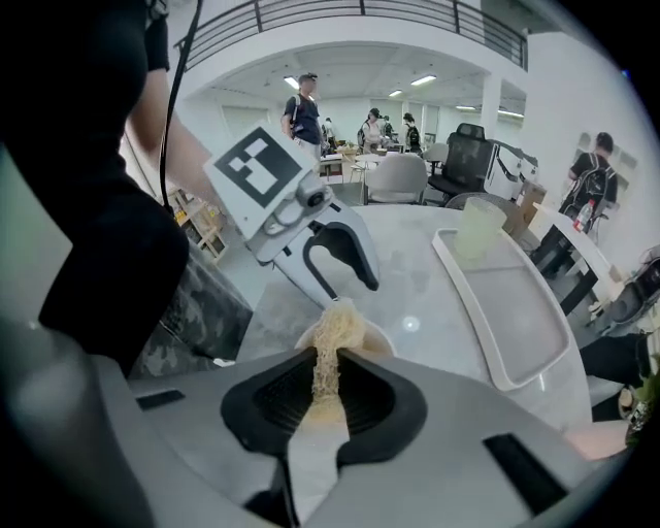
Seen from the camera, point <304, 125> lies at a depth of 127 cm.
Point <427, 356> has a depth from the camera of 18 cm.
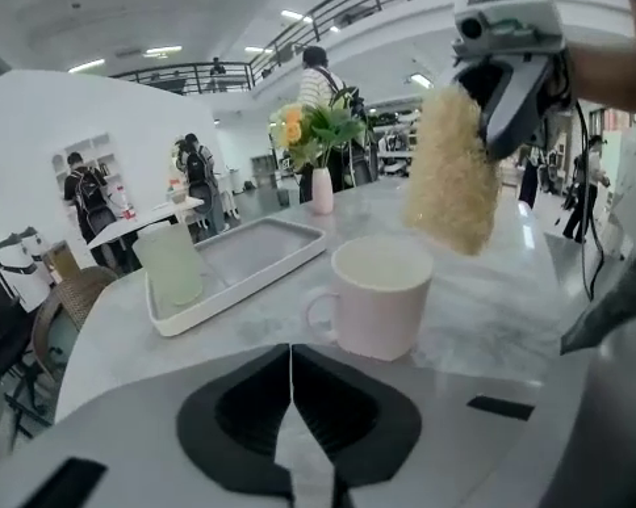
Seen from the camera, point <130, 196> lies at a depth of 206 cm.
Point <411, 351> has a depth from the camera of 18 cm.
